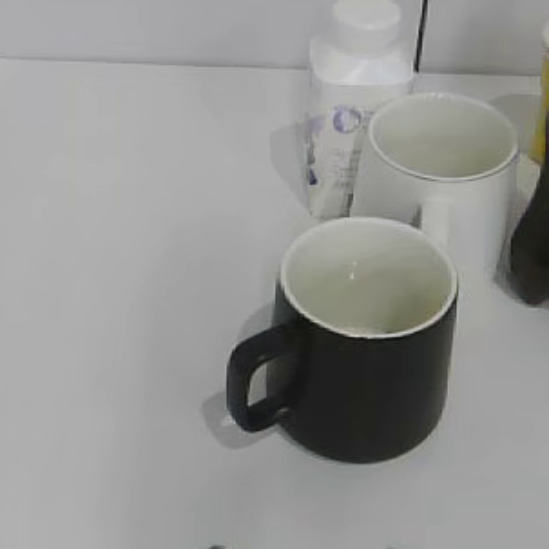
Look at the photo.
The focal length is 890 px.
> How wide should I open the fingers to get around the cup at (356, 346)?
Around 0.082 m.
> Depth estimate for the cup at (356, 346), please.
Around 0.369 m.
